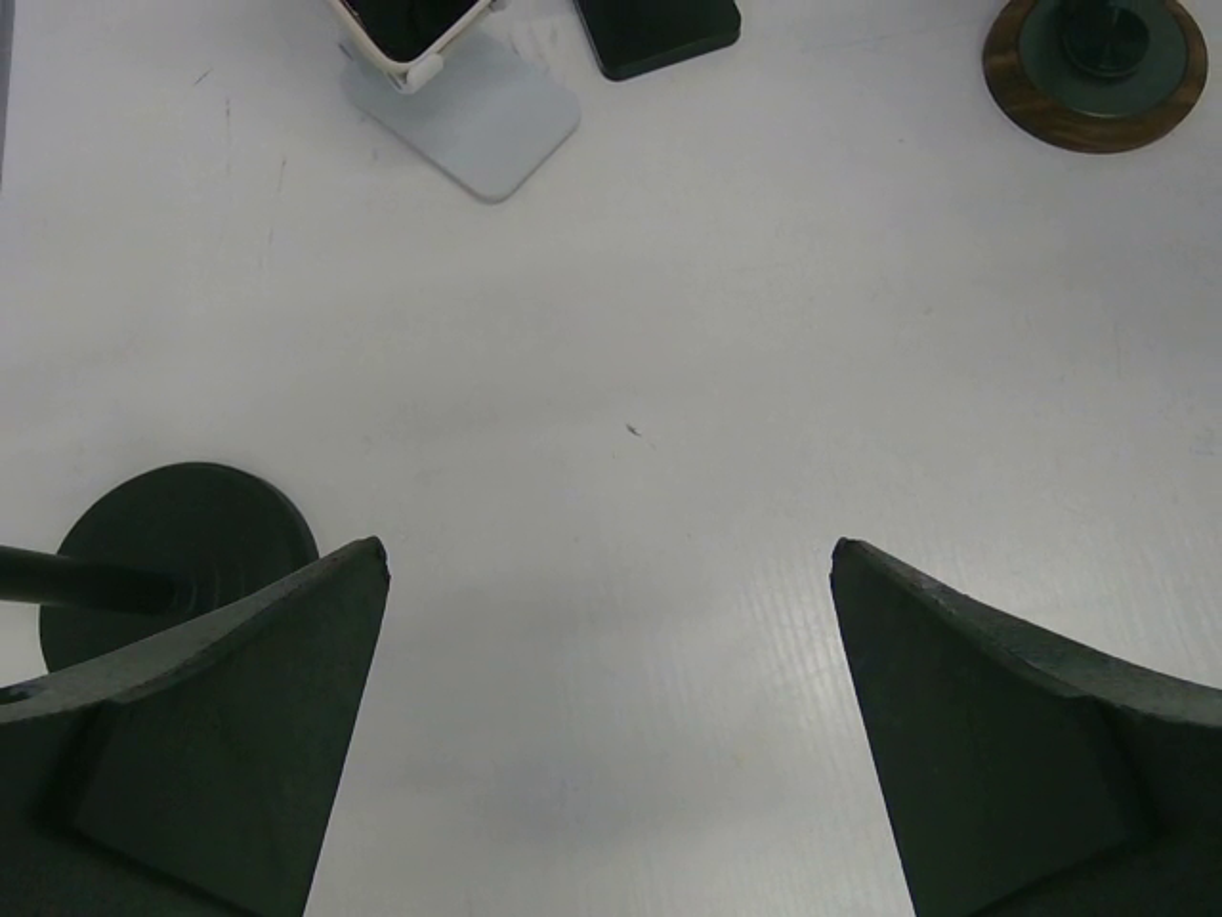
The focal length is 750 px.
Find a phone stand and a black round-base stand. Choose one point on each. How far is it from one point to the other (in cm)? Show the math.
Phone stand: pixel (489, 119), depth ≈ 34.8 cm
Black round-base stand: pixel (197, 535), depth ≈ 29.9 cm
Offset across the image ≈ 21.9 cm
Depth offset = 34.8 - 29.9 = 4.9 cm
Straight-line distance = √(offset across the image² + depth offset²) = √(21.9² + 4.9²) = 22.4 cm
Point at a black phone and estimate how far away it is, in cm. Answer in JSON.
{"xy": [392, 29], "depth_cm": 27.7}
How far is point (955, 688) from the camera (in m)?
0.096
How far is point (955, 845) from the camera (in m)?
0.096
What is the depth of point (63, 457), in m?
0.329
